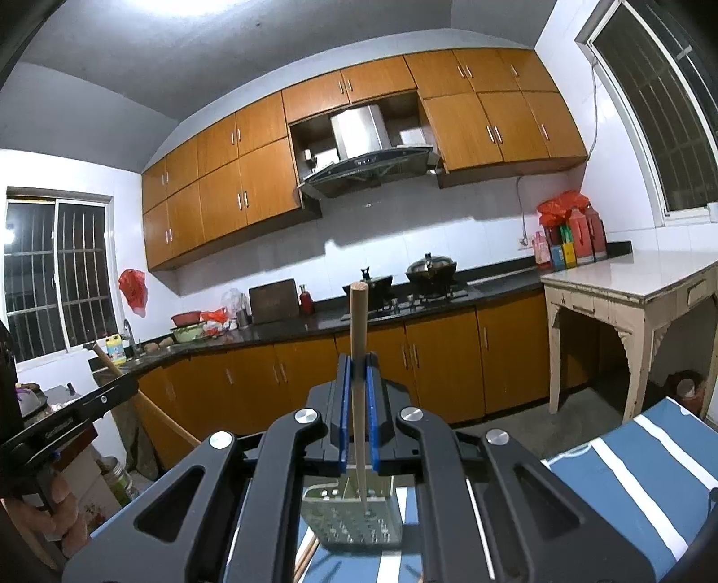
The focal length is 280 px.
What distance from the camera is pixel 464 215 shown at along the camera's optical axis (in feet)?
6.019

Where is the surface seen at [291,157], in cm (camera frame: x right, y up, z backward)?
(-44.1, 88.5, -164.0)

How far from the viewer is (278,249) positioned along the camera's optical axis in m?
2.126

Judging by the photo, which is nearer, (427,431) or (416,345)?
(427,431)

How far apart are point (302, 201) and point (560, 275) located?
1.556 meters

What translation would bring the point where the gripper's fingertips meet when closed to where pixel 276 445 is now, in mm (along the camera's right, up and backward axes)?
(-23, -4, 67)

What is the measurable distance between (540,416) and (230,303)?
94.86 inches

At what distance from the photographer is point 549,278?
1.126m

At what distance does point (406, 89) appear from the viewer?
1.454m

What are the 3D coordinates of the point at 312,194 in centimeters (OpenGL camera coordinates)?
(-32.0, 67.0, -181.7)

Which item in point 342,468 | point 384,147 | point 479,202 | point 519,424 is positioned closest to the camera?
point 342,468

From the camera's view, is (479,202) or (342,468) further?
(479,202)

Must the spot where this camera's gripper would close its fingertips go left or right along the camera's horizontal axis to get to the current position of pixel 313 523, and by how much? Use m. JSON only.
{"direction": "left", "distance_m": 0.065}

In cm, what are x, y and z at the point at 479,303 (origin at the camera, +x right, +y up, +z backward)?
(61.5, -6.1, -132.8)

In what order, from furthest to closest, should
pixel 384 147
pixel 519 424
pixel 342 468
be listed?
1. pixel 384 147
2. pixel 519 424
3. pixel 342 468

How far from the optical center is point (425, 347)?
140.2cm

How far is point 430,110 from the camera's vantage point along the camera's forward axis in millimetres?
1447

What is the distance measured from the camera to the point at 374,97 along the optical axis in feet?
4.940

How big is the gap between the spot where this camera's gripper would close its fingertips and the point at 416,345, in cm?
133.8

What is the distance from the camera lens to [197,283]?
2324 millimetres

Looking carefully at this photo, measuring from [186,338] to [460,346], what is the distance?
2112 millimetres

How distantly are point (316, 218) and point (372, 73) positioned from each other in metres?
1.177

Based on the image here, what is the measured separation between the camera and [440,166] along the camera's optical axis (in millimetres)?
1589

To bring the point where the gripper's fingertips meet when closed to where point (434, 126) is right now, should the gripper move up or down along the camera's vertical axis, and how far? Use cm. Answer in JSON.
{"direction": "up", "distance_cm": 105.9}

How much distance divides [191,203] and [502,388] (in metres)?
2.517

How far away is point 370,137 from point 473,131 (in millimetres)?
662

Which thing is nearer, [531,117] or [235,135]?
[531,117]
